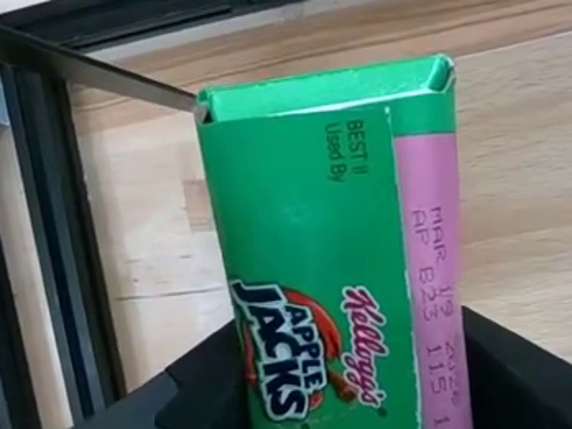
Query: What's the camera's distance to the green cereal box near [329, 267]? Answer in cm.
Result: Its depth is about 7.0 cm.
Query: how far away is the point at [252, 415] from the camera in this shot
Answer in cm.
Result: Maybe 7.6 cm.
Query: Would the point at [311, 393] be farther from the viewpoint than the point at [35, 245]?
Result: no
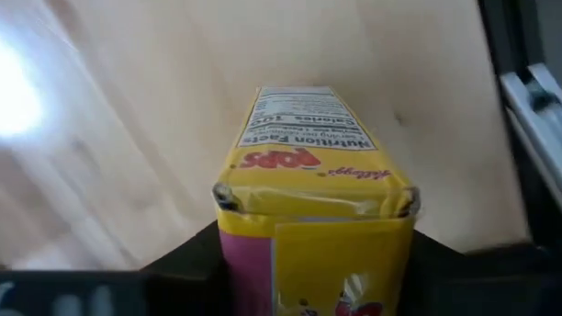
Query: What's the camera's distance to the small yellow cardboard cereal box near [315, 192]? Answer in cm.
Result: Its depth is about 5.7 cm.
Query: how far away is the point at [173, 178] from the camera in this shot
Answer in cm.
Result: Maybe 22.5 cm.
Query: Would the point at [392, 219] be farther from the viewpoint than the point at [463, 211]?
Result: no
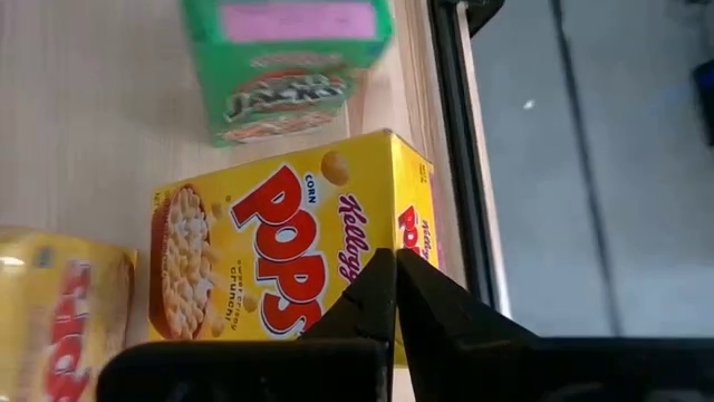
Query: What's the camera's distance to the yellow box near [279, 246]? Answer in cm.
Result: Its depth is about 13.0 cm.
Query: how far away is the point at [442, 98] from the camera in this shot
Answer in cm.
Result: Maybe 32.8 cm.
Query: Would the point at [424, 276] be farther from the viewpoint than the point at [179, 54]?
Result: no
